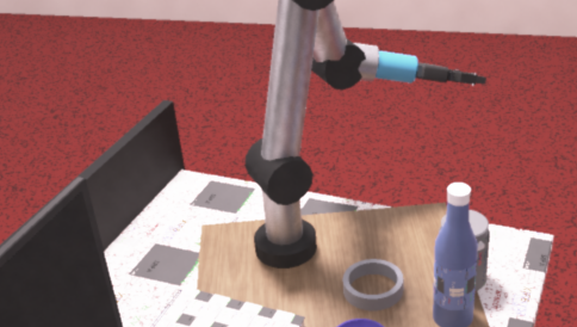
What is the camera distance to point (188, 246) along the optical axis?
137.8 cm

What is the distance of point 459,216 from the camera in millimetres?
1063

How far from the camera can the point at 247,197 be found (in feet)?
4.884

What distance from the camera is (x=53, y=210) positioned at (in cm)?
71.9

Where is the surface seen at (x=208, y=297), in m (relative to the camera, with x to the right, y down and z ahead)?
(-0.122, 0.204, 1.231)

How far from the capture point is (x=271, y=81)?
118.2 centimetres

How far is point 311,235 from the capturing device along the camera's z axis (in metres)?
1.318

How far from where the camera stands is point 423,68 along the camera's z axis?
1.303 meters

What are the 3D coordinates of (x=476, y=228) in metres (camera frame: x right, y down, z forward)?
(0.279, 0.097, 1.173)

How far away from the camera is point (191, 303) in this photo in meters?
1.223

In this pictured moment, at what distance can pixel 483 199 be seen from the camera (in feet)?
9.436
